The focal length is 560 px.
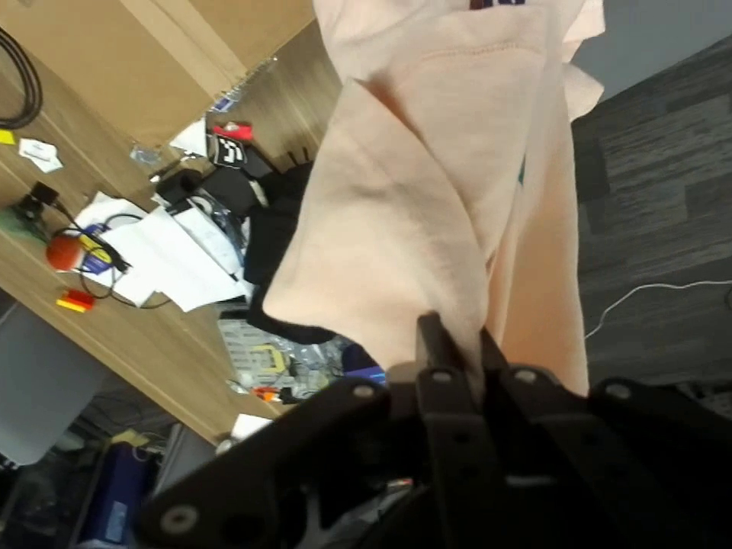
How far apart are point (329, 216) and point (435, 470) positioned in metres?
0.10

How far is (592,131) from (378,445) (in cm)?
194.8

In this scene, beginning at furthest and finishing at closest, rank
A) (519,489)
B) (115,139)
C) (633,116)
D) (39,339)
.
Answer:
(633,116) > (39,339) > (115,139) > (519,489)

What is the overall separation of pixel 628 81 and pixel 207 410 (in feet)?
4.95

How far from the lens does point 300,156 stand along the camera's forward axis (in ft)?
3.63

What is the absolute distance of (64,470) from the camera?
3.39 meters

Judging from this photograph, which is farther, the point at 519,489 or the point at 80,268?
the point at 80,268

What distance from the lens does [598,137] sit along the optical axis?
1.87 meters

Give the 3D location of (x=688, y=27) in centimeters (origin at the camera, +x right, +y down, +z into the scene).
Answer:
(61.2, -47.1, 108.4)

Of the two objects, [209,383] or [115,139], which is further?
[209,383]

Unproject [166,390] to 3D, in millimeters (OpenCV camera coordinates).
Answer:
(-628, 364, 1741)

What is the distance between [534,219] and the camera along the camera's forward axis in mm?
194

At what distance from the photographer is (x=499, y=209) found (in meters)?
0.17

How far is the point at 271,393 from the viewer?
170.2 cm

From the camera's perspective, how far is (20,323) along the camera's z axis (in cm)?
150.0

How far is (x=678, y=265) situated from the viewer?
228.0 cm

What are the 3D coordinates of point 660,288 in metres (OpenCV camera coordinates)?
(1.231, 0.059, 2.376)

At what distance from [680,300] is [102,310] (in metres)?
2.26

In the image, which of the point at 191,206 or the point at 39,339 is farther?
the point at 39,339

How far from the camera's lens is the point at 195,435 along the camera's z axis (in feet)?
6.53

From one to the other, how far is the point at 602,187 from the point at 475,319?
2.05 m

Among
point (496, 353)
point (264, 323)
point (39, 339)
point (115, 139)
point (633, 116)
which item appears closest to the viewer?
point (496, 353)

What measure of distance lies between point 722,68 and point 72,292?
1943mm
